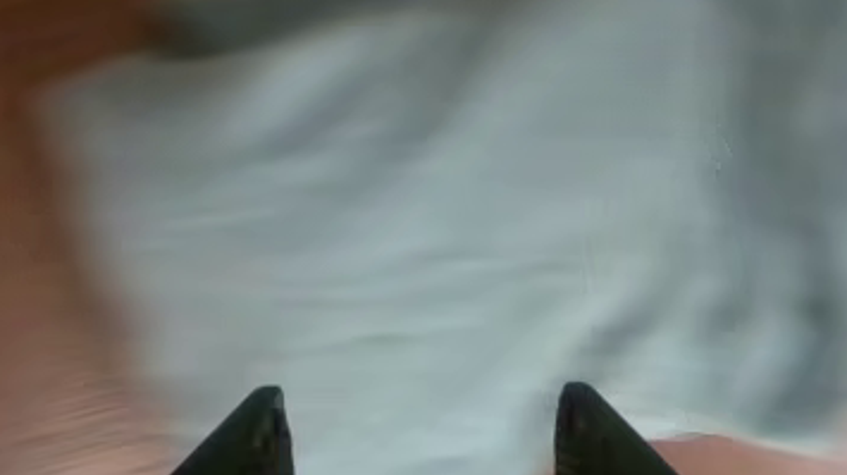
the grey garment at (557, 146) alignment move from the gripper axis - right 0.04 m / down 0.02 m
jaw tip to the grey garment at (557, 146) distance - 0.13 m
